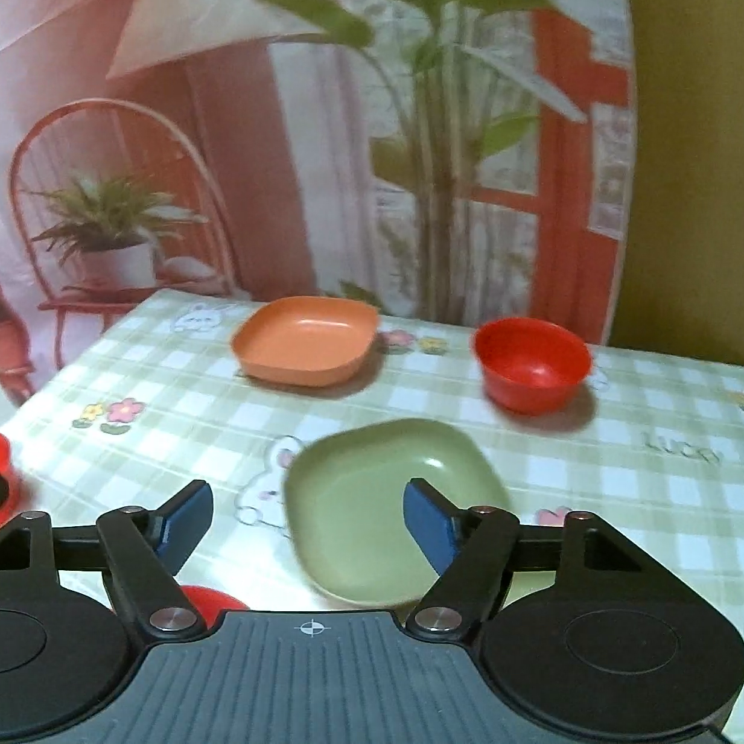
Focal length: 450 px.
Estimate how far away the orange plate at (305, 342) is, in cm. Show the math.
Actual size ~ 15.0 cm
Edges: (235, 334), (371, 346)
Size in pixels = sqrt((371 - 235)**2 + (346 - 334)**2) = 137 px
Distance from the camera = focal length * actual size / size in pixels = 450 * 15.0 / 137 = 49.3 cm
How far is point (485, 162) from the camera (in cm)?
42.5
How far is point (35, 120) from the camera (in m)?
0.515
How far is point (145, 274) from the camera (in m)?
0.705
